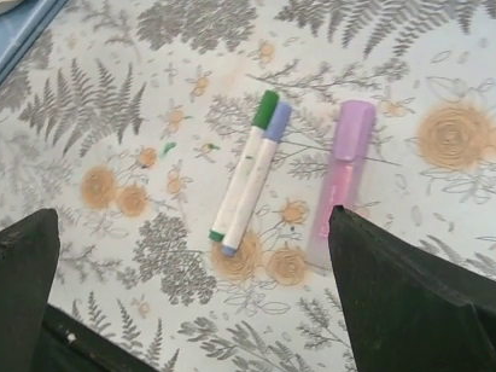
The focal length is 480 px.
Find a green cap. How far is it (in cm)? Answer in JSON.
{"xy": [268, 100], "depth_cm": 36.7}
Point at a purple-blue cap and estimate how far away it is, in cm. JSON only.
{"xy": [274, 131], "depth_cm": 36.0}
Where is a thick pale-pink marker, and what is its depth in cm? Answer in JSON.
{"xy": [357, 112], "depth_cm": 32.4}
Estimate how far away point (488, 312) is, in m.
0.07
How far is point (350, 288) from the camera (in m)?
0.13
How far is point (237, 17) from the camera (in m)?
0.40
